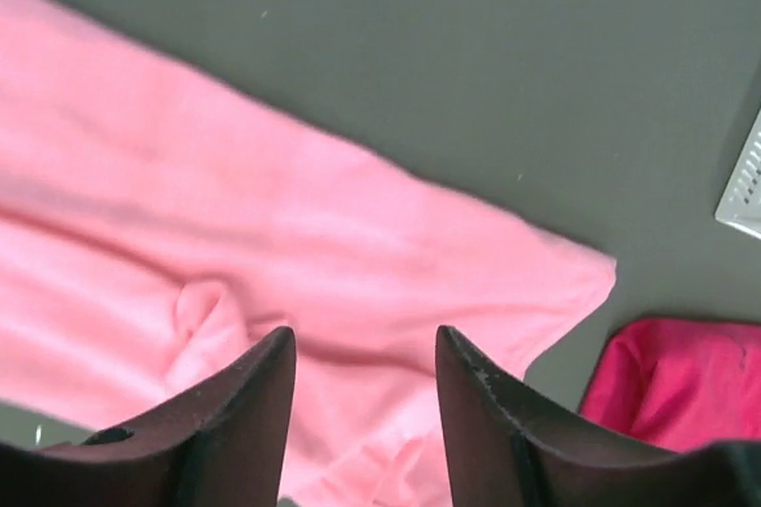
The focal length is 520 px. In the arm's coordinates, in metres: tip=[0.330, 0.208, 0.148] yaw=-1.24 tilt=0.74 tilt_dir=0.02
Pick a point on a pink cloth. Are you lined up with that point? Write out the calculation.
Pink cloth: at (150, 218)
Going straight down, the gripper lands at: (300, 262)
Offset right in the image: about -0.072 m
Offset up in the image: about 0.025 m
Image right, in the arm's axes = (cos(yaw), sin(yaw)) = (cos(-1.24), sin(-1.24)) = (0.325, -0.946)
Image up, in the arm's axes = (-sin(yaw), cos(yaw)) = (0.946, 0.325)
Move = offset right * image right + offset up * image up = -0.072 * (0.325, -0.946) + 0.025 * (0.946, 0.325) = (0.000, 0.076) m
Goal = tip + move = (0.330, 0.208) + (0.000, 0.076) = (0.330, 0.284) m
Distance to move = sqrt(0.000^2 + 0.076^2) = 0.076 m
Lined up (within 0.02 m)? 0.076 >= 0.02, so no
